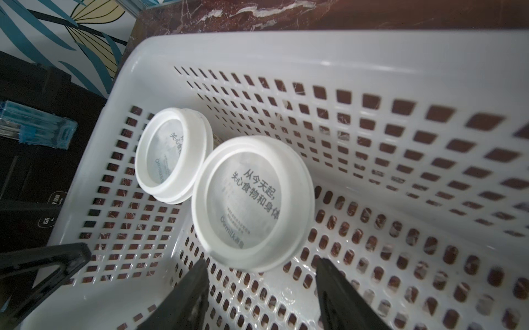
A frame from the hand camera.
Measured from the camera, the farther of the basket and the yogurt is the yogurt.
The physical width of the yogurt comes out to 70 mm.
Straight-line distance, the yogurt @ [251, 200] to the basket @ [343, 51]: 75 mm.
